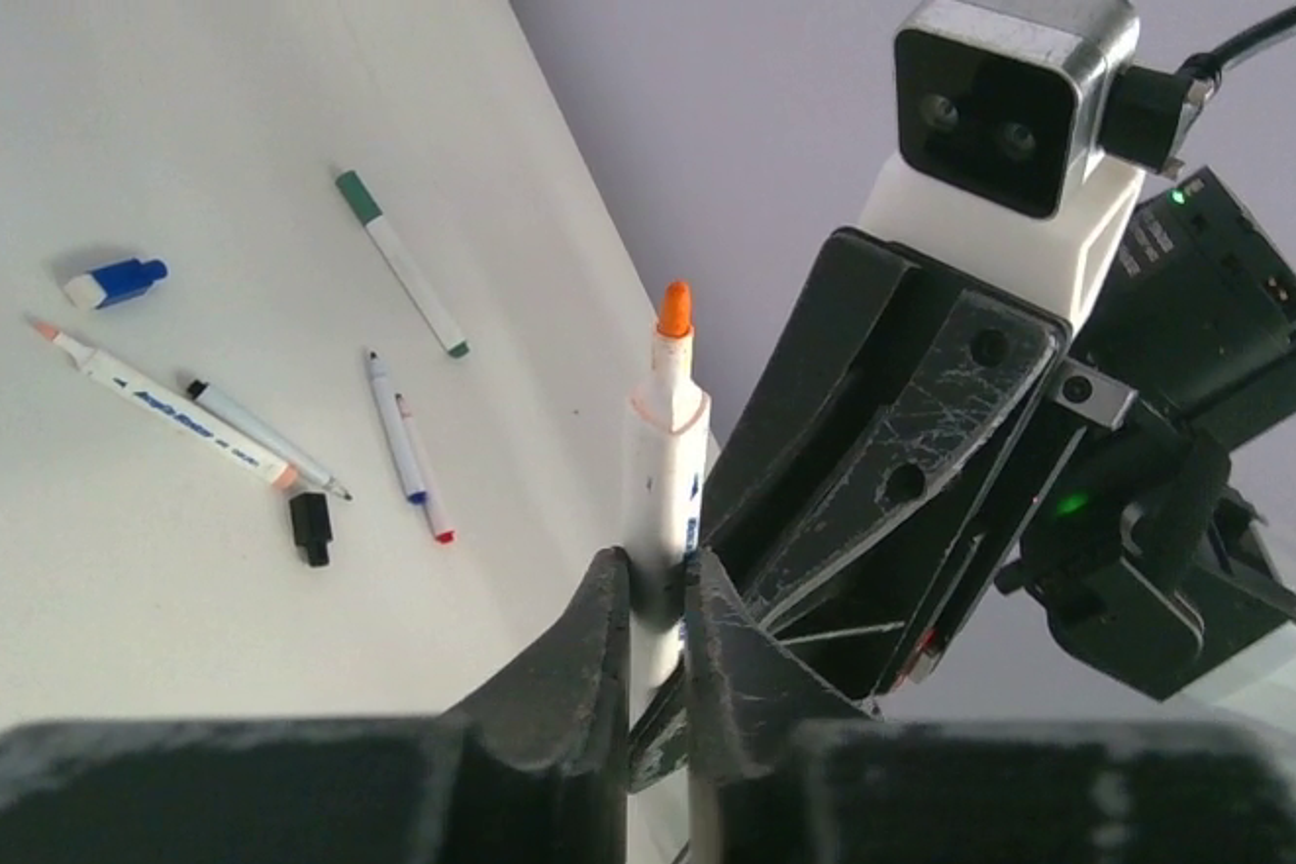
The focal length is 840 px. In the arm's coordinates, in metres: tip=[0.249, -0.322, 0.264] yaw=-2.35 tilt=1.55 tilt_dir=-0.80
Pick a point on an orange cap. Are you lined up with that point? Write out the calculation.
Orange cap: pixel (679, 314)
Spot straight below the gripper: (66, 823)
Offset right in the image ≈ -0.037 m (measured in the arm's xy plane; from this camera angle, the point appears right of the landing spot)
Offset up in the image ≈ 0.010 m
Image right, in the arm's axes = (cos(yaw), sin(yaw)) = (cos(-2.35), sin(-2.35)) = (-0.703, -0.711)
Image up, in the arm's axes = (-sin(yaw), cos(yaw)) = (0.711, -0.703)
Move = offset right × image right + offset up × image up = -0.037 × (-0.703, -0.711) + 0.010 × (0.711, -0.703) = (0.033, 0.019) m
Target = tip + move = (0.249, -0.322) + (0.033, 0.019) = (0.282, -0.303) m
Distance to move = √(0.033² + 0.019²) = 0.038 m
Lined up (within 0.02 m)? 0.038 ≥ 0.02, so no
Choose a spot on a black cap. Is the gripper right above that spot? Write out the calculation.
Black cap: pixel (308, 508)
Spot straight below the gripper: (66, 823)
Offset right in the image ≈ 0.040 m
Offset up in the image ≈ 0.143 m
Image right, in the arm's axes = (cos(yaw), sin(yaw)) = (cos(-2.35), sin(-2.35)) = (-0.703, -0.711)
Image up, in the arm's axes = (-sin(yaw), cos(yaw)) = (0.711, -0.703)
Move = offset right × image right + offset up × image up = 0.040 × (-0.703, -0.711) + 0.143 × (0.711, -0.703) = (0.074, -0.129) m
Target = tip + move = (0.249, -0.322) + (0.074, -0.129) = (0.323, -0.451) m
Distance to move = √(0.074² + (-0.129)²) = 0.149 m
Lined up (within 0.02 m)? 0.149 ≥ 0.02, so no
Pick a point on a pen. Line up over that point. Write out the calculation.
Pen: pixel (222, 406)
Spot straight below the gripper: (66, 823)
Offset right in the image ≈ -0.010 m (measured in the arm's xy plane; from this camera angle, the point appears right of the landing spot)
Offset up in the image ≈ 0.173 m
Image right, in the arm's axes = (cos(yaw), sin(yaw)) = (cos(-2.35), sin(-2.35)) = (-0.703, -0.711)
Image up, in the arm's axes = (-sin(yaw), cos(yaw)) = (0.711, -0.703)
Move = offset right × image right + offset up × image up = -0.010 × (-0.703, -0.711) + 0.173 × (0.711, -0.703) = (0.130, -0.115) m
Target = tip + move = (0.249, -0.322) + (0.130, -0.115) = (0.379, -0.437) m
Distance to move = √(0.130² + (-0.115)²) = 0.174 m
Already lined up (within 0.02 m)? 0.174 ≥ 0.02, so no
